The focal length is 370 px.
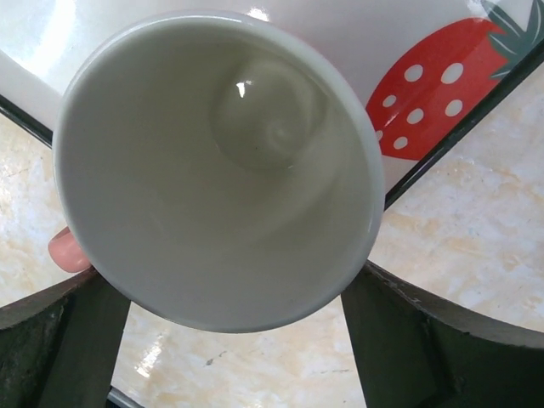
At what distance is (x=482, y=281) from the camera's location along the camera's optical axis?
0.683ft

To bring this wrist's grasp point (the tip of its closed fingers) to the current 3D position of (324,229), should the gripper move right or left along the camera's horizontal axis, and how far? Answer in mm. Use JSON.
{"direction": "right", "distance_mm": 30}

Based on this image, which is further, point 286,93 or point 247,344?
point 247,344

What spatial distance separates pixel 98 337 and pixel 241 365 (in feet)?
0.560

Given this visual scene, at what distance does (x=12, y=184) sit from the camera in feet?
0.718

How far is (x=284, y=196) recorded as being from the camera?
0.470 ft

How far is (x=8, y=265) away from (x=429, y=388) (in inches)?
10.92

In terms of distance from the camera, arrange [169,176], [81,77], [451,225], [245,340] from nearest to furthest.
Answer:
1. [81,77]
2. [169,176]
3. [451,225]
4. [245,340]

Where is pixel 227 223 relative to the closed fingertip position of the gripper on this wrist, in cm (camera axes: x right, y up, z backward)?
(-0.1, 1.4, 1.8)

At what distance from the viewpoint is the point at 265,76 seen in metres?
0.154

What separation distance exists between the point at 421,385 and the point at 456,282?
144 mm

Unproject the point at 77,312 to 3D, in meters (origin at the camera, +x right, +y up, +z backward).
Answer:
(-0.051, -0.028, -0.092)

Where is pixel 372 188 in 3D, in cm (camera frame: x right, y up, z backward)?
(2.1, 0.3, -8.0)

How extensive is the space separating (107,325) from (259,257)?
53mm

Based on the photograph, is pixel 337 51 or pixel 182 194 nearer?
pixel 182 194

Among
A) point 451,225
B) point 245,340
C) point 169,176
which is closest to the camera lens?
point 169,176

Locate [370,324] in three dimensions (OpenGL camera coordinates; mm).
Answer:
(30, -37, -114)

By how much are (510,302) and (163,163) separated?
0.663 feet

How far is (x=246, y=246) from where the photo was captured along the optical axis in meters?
0.122

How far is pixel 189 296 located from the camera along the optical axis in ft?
0.347

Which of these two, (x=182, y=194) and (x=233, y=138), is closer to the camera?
(x=182, y=194)

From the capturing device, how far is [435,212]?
7.67 inches

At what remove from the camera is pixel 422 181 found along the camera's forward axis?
18.9cm

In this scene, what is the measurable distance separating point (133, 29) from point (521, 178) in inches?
7.30

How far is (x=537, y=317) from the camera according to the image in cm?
21.3

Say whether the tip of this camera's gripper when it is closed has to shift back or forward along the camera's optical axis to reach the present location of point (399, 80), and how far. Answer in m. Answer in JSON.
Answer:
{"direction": "forward", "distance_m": 0.020}

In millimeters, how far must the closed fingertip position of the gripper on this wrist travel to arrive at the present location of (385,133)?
92
